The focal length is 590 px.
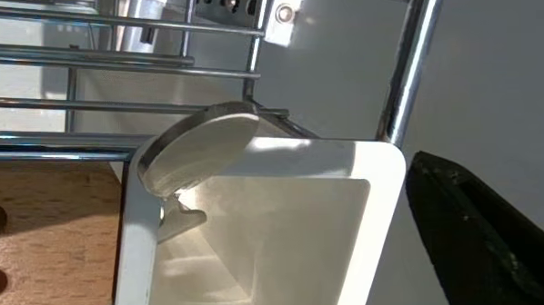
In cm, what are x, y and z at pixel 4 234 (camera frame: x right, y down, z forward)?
(-6.8, 2.0, 13.9)

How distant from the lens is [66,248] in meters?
0.147

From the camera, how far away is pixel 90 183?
0.476 feet

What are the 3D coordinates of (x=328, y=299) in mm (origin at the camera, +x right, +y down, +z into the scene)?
(19, 51, 207)

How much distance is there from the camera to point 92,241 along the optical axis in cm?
15.0

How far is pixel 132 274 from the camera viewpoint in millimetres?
156

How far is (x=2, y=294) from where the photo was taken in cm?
14.4

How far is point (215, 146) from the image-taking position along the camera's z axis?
14.8 cm

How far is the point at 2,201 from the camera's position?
0.136 m

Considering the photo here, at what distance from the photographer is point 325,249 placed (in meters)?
0.211

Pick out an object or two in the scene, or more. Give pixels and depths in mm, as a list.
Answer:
- spoon [198,150]: 146 mm
